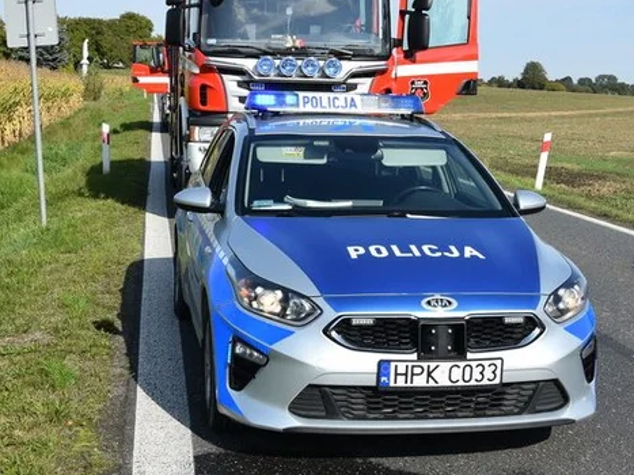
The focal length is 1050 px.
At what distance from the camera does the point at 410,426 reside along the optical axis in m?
4.54

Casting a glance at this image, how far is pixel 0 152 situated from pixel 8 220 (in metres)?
9.23

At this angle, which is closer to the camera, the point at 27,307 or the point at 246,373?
the point at 246,373

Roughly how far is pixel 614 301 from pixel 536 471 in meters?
4.11

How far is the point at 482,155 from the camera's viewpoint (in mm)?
29382

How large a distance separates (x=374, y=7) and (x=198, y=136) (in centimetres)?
272

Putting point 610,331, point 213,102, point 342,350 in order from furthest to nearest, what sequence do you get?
point 213,102 → point 610,331 → point 342,350

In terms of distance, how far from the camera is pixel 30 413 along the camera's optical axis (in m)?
5.25

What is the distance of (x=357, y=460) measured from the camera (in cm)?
488

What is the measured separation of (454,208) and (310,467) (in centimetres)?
184

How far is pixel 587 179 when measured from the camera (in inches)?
927

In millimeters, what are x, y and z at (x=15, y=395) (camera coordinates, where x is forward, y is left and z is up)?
(5510, 1545, -809)

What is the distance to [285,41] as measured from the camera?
1255cm

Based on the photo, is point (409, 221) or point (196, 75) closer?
point (409, 221)

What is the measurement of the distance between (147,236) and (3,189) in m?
5.95

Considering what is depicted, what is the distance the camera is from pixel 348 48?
12.7 meters

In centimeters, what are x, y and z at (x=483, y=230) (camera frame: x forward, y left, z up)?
(544, -87, 4)

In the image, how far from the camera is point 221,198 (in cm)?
617

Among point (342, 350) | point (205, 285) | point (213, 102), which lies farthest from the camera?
point (213, 102)

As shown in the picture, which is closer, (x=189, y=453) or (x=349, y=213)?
(x=189, y=453)

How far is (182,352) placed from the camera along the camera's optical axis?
6.63 m

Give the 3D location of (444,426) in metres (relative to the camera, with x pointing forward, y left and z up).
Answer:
(4.57, -0.55, -0.82)

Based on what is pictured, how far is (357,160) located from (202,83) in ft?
20.9
